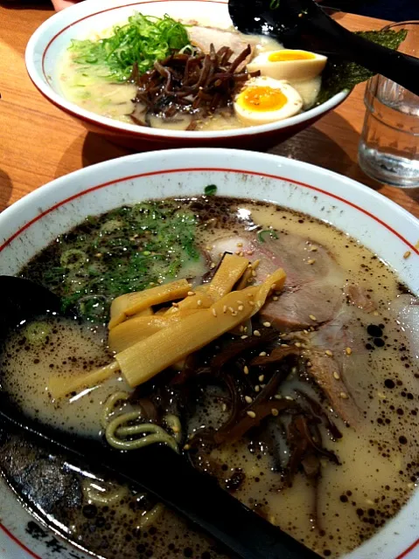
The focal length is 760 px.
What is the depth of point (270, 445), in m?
0.366
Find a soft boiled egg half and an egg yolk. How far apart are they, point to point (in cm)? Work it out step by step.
Soft boiled egg half: at (289, 65), depth ≈ 54.0 cm
Egg yolk: at (261, 99), depth ≈ 51.6 cm
Gap in the image plane ≈ 3.6 cm
Depth gap = 54.0 − 51.6 = 2.4 cm
Total distance = √(gap in the image plane² + depth gap²) = √(3.6² + 2.4²) = 4.3 cm
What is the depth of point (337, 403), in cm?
37.6
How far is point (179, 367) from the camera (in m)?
0.370
